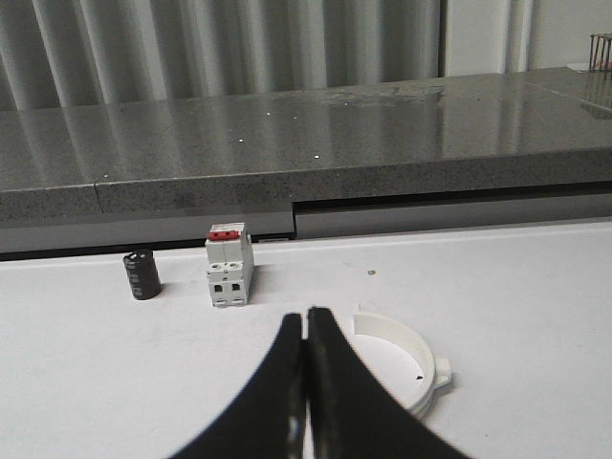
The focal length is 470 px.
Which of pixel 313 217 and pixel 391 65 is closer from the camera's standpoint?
pixel 313 217

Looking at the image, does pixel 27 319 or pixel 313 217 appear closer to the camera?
pixel 27 319

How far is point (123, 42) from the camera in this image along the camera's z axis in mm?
1065

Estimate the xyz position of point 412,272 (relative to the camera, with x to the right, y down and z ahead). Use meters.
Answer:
(0.118, 0.058, 0.507)

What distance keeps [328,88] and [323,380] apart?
3.366 ft

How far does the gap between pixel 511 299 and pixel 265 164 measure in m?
0.31

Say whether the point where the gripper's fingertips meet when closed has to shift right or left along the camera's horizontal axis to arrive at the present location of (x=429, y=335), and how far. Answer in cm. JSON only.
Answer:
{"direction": "right", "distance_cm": 10.8}

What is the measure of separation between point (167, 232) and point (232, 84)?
59.8 cm

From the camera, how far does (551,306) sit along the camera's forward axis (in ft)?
1.43

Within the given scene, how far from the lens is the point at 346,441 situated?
64 millimetres

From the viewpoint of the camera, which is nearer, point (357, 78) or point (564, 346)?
point (564, 346)

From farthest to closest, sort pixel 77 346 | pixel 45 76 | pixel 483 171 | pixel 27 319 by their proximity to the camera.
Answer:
pixel 45 76
pixel 483 171
pixel 27 319
pixel 77 346

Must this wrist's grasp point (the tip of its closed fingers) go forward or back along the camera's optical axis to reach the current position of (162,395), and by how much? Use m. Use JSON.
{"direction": "forward", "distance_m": 0.257}

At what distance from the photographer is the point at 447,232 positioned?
584 millimetres

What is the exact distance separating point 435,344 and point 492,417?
8.1 centimetres

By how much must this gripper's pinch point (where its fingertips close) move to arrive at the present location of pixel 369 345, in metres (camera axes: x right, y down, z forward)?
(0.054, 0.078, 0.291)

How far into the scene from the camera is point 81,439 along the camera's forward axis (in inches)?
13.39

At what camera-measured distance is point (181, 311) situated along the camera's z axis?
0.48m

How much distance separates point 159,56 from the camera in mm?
1050

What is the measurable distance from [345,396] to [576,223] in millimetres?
601

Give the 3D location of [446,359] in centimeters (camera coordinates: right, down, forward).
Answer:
(10.9, 10.7, 35.9)

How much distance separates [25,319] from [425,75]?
0.91 m

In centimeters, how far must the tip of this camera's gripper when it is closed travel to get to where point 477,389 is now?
28.3

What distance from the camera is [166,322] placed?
1.512 feet

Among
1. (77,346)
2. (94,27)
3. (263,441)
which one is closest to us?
(263,441)

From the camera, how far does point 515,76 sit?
1.01 metres

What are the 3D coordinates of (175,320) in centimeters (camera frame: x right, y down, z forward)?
(-12.5, 10.0, 46.3)
